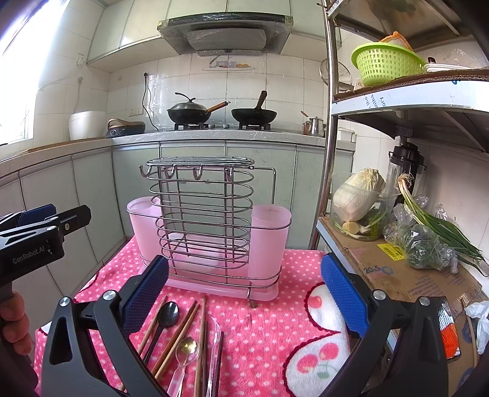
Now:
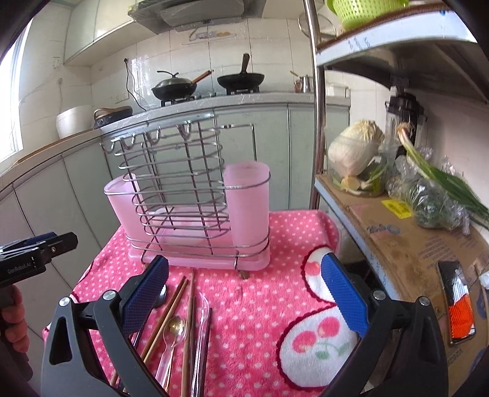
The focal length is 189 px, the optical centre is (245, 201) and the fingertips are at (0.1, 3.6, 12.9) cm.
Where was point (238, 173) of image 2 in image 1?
[263, 214]
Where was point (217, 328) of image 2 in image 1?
[228, 350]
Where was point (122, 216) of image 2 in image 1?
[141, 236]
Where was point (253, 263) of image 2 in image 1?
[263, 294]
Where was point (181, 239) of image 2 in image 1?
[198, 266]
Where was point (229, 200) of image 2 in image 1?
[252, 238]
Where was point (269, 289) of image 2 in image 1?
[276, 318]
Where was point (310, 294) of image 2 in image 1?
[313, 323]
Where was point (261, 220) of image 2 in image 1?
[277, 258]
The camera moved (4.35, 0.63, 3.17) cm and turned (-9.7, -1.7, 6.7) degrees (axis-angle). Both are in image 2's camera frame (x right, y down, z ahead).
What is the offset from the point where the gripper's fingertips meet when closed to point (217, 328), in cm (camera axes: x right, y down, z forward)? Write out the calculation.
In image 1: (228, 350)
Lens distortion: too large to triangulate
Estimated depth ~ 21.3 cm
Right of the camera ~ -3.8 cm
Down from the camera ~ 17.3 cm
Offset = (right, down, depth) - fingertips = (-3.8, 17.3, 21.3) - (0.1, 3.6, 12.9) = (-3.9, 13.7, 8.4) cm
Between the fingers? no
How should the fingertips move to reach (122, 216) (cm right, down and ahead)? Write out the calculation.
In image 1: (141, 236)
Lens distortion: too large to triangulate
Estimated depth ~ 27.6 cm
Right of the camera ~ -21.3 cm
Down from the camera ~ 2.6 cm
Offset = (right, down, depth) - fingertips = (-21.3, 2.6, 27.6) - (0.1, 3.6, 12.9) = (-21.4, -1.0, 14.7) cm
Between the fingers? no
